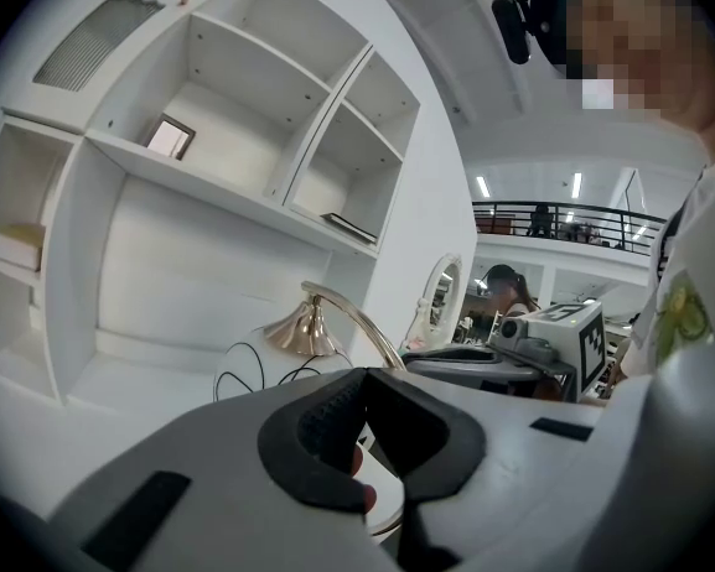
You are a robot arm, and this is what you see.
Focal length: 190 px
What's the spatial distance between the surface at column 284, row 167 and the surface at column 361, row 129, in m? I'd say 0.245m.
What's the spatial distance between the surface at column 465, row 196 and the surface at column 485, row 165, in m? I'd say 3.918m.
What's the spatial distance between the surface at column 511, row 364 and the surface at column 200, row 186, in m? I'd say 0.517m.
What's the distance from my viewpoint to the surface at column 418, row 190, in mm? Close to 986mm.
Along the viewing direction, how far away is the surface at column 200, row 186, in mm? 274mm or so.
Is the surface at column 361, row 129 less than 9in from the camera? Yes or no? No
